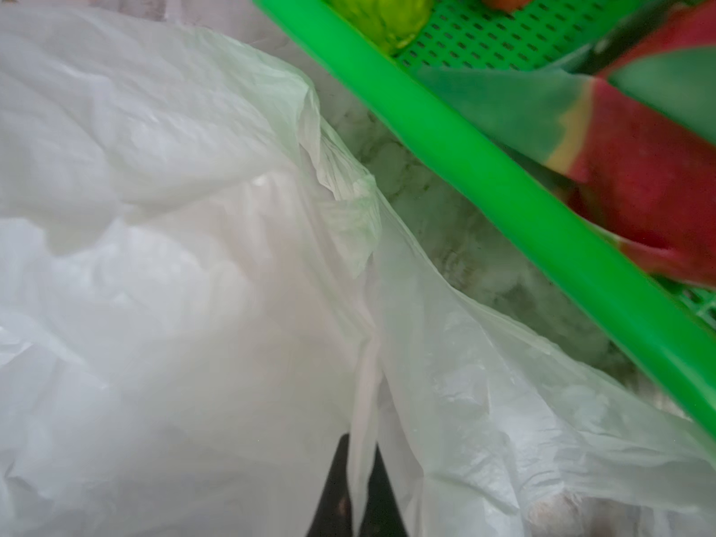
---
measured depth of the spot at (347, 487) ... 6.9 cm
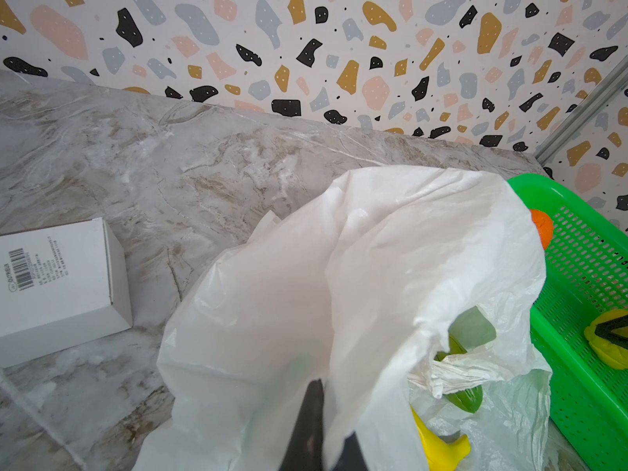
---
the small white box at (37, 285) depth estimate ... 22.0 cm
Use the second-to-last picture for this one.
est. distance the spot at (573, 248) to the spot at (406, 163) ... 13.5 cm
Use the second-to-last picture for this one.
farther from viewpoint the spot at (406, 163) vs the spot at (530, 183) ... the spot at (406, 163)
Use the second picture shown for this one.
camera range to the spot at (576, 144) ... 61.4 cm
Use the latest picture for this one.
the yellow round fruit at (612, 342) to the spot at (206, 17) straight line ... 68.2 cm
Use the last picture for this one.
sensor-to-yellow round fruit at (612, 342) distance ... 29.7 cm
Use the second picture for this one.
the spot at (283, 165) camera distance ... 43.6 cm
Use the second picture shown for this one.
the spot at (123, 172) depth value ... 36.4 cm
